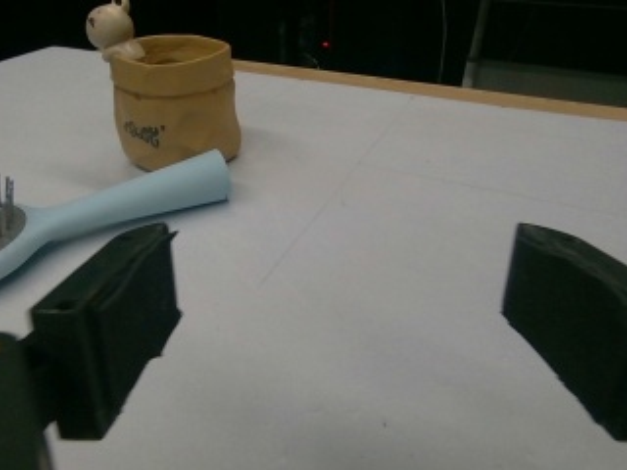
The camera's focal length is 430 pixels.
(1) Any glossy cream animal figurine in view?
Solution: yes
